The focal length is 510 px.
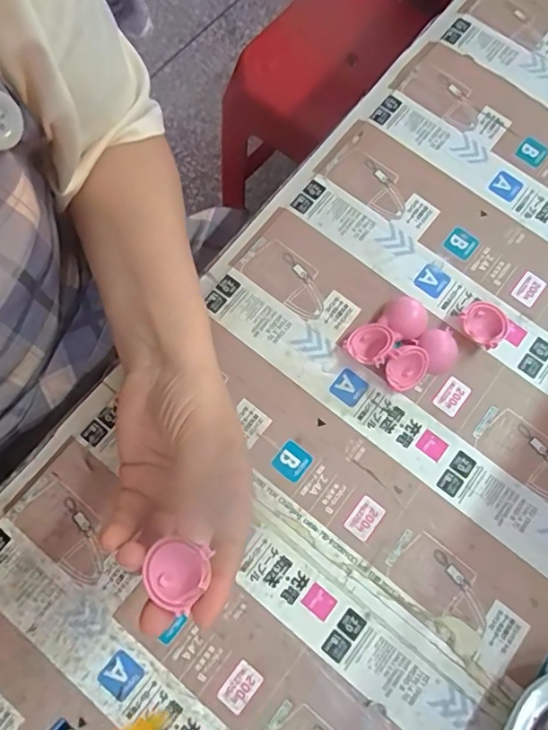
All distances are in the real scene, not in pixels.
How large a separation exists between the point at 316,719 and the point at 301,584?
0.227 feet

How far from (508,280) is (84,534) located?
320 mm

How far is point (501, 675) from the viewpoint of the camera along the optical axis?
11.30 inches

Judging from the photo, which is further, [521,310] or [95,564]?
[521,310]

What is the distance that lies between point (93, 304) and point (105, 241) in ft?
0.29

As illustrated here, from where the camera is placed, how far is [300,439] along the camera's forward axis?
32.1cm

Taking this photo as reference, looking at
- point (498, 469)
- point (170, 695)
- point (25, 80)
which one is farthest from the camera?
point (498, 469)

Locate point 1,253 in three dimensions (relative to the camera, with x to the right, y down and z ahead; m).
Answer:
(-0.133, -0.055, 0.251)

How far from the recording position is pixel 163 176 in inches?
13.41

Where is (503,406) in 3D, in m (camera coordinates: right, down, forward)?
(0.149, 0.027, 0.327)

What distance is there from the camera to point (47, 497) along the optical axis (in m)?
0.31

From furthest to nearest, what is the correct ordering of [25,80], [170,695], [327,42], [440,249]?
[327,42] → [440,249] → [170,695] → [25,80]

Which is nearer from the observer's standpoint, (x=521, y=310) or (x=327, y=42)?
(x=521, y=310)

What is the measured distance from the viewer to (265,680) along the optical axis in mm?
287

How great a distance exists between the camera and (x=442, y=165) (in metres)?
0.37

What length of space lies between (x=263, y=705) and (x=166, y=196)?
308 millimetres

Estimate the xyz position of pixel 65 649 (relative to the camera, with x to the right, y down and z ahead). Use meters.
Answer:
(-0.118, 0.161, 0.292)

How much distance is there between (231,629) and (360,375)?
0.557ft

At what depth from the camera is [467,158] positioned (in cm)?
36.9

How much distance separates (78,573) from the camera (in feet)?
0.99

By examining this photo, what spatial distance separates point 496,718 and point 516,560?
0.08 metres

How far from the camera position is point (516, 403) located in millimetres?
327

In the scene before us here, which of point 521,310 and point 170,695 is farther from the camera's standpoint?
point 521,310
